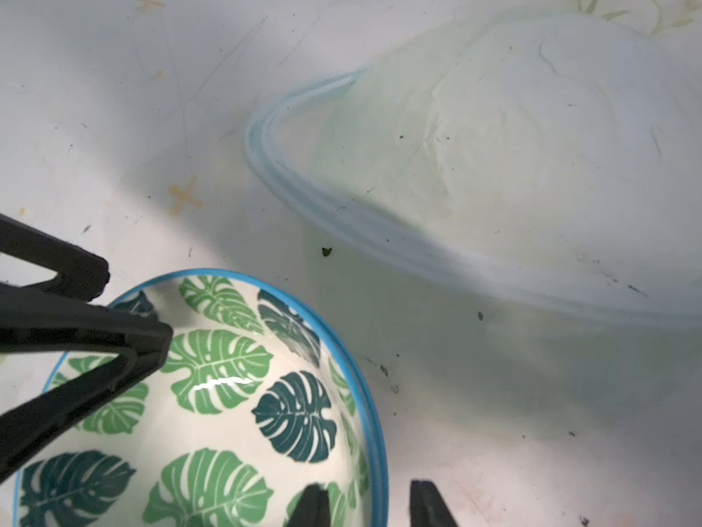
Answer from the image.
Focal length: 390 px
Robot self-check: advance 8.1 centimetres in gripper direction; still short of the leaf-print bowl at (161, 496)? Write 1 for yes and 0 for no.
0
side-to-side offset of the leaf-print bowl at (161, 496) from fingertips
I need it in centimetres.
left: 7.4 centimetres
